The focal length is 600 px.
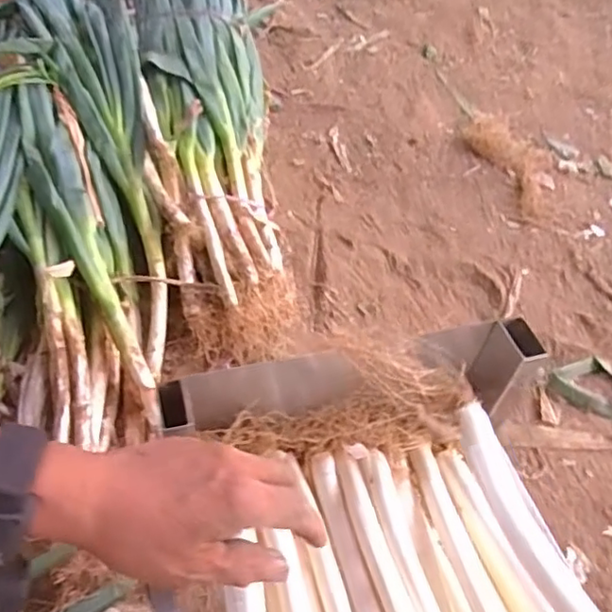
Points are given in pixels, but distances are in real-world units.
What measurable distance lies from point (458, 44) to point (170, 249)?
0.824 m

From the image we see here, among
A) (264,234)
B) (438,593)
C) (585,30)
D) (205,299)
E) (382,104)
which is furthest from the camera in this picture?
(585,30)

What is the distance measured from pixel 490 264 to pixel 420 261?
103 mm

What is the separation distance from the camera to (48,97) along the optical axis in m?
0.834

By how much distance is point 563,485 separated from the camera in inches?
29.03

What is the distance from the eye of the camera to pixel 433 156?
3.486 ft

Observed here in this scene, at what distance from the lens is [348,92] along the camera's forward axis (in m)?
1.146

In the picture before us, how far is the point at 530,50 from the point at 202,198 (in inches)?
33.03

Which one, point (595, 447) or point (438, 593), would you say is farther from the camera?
point (595, 447)

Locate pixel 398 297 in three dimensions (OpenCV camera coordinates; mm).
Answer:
(124, -13, 884)

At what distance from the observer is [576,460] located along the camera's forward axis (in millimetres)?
758

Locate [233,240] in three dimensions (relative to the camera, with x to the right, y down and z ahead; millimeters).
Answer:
(-101, -88, 802)

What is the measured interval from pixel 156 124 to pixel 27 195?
0.718 ft

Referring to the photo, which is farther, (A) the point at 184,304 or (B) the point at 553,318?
(B) the point at 553,318

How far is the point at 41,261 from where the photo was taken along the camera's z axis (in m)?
0.700

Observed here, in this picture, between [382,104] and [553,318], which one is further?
[382,104]

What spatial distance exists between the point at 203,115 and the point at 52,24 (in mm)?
313

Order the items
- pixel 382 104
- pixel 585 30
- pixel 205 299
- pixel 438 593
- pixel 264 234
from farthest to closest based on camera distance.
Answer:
pixel 585 30 > pixel 382 104 > pixel 264 234 > pixel 205 299 > pixel 438 593

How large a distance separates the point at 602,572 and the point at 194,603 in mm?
435

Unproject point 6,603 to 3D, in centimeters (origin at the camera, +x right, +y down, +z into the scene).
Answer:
(-13.8, 13.6, 26.1)

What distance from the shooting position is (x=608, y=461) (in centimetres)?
76.2

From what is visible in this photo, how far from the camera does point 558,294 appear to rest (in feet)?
2.997

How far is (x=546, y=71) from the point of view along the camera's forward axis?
4.095 ft
